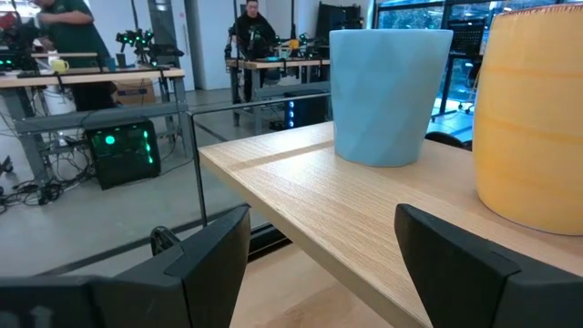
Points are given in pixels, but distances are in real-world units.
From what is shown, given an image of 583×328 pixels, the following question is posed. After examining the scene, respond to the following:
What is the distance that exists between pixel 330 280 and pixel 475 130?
21.8cm

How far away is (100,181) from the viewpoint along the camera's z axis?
7.744 feet

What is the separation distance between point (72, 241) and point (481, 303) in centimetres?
224.9

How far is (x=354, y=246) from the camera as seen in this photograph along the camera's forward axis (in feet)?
0.47

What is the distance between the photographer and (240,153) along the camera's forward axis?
25.7cm

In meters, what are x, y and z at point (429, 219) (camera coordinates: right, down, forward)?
(0.041, 0.016, 0.090)

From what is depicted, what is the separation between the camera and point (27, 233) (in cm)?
185.5

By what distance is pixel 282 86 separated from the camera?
10.845 ft

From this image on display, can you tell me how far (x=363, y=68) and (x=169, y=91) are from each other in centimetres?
277.8

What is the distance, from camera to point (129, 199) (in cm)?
222.9

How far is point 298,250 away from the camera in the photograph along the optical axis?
36.7 centimetres

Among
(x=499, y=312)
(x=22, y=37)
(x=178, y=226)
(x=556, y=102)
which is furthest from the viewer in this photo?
(x=22, y=37)

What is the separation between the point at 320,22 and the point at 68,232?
355.4cm

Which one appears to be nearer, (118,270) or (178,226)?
(118,270)

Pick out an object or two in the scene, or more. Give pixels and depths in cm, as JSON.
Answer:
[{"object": "yellowish mug", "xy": [533, 118], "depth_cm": 13.6}, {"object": "blue mug", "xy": [387, 91], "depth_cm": 20.4}]

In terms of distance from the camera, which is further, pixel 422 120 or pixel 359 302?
pixel 359 302

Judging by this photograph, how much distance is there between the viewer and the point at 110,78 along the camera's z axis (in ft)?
6.75

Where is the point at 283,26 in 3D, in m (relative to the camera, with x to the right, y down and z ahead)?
(-0.157, -2.050, 4.308)
